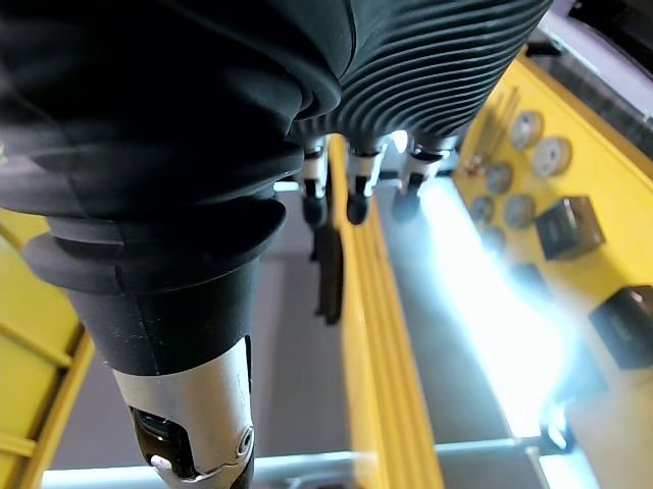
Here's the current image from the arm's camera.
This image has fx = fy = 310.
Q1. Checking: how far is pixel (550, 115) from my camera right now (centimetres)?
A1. 62.8 cm

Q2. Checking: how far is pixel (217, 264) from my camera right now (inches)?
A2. 2.4 in

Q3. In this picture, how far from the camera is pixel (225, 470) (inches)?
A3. 4.3 in

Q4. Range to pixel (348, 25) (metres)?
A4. 0.056 m

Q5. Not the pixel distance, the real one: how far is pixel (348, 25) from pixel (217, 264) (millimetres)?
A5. 50 mm

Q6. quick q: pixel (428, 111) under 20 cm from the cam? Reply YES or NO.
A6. YES

